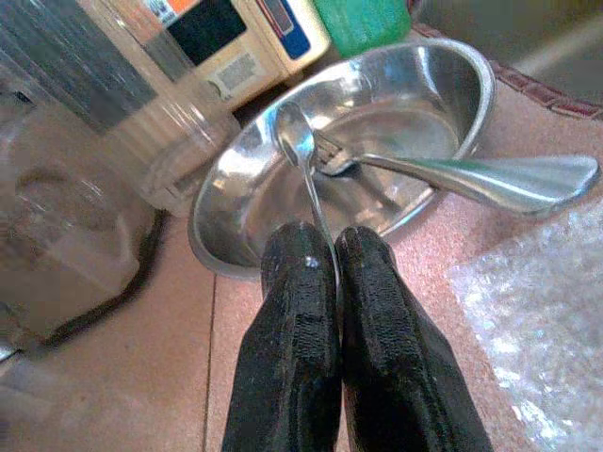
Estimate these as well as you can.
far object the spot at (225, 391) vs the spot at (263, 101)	The spot at (263, 101)
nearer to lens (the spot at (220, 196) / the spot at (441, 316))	The spot at (441, 316)
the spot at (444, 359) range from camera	60 millimetres
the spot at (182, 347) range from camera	196 millimetres
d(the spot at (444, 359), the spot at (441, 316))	75 millimetres
